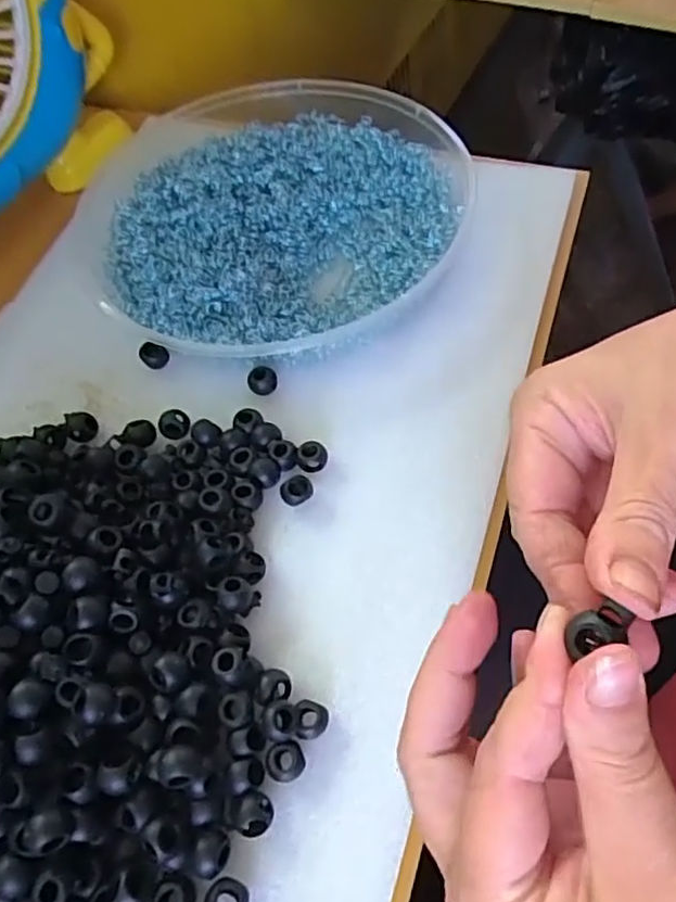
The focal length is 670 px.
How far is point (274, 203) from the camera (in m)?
0.40
